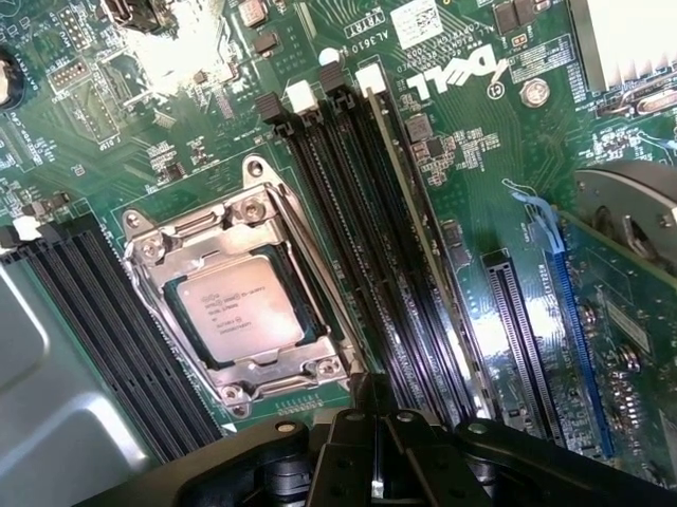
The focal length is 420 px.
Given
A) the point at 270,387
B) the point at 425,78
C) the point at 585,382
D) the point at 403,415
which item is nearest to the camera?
the point at 403,415

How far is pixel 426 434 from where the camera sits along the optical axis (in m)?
0.098

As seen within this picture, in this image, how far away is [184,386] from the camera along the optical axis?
0.188m

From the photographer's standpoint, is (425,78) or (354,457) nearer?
(354,457)

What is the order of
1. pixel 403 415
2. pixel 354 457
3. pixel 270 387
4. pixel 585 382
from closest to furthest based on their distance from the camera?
pixel 354 457 < pixel 403 415 < pixel 585 382 < pixel 270 387

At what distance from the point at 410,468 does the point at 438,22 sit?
12.2cm

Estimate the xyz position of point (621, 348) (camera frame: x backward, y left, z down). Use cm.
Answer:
(-10.1, -7.0, 2.2)

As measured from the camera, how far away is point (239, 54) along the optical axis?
13.6 centimetres

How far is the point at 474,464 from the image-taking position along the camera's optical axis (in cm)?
9.3

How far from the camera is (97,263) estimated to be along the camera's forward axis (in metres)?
0.170

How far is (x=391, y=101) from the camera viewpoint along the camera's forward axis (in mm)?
131

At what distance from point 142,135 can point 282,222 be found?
0.061 m

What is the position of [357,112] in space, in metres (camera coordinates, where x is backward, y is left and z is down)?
(-0.132, -0.006, -0.046)

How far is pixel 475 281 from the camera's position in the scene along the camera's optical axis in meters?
0.151

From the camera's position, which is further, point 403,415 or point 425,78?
point 425,78

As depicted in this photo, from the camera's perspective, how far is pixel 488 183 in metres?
0.138

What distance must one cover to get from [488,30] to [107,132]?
0.136m

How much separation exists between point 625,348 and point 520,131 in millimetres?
70

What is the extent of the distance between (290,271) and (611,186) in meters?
0.104

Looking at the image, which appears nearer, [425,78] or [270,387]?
[425,78]

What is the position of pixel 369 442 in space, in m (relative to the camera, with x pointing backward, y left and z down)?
(-0.094, -0.007, 0.042)

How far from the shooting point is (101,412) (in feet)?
0.659

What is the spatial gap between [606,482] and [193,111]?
15.4 centimetres
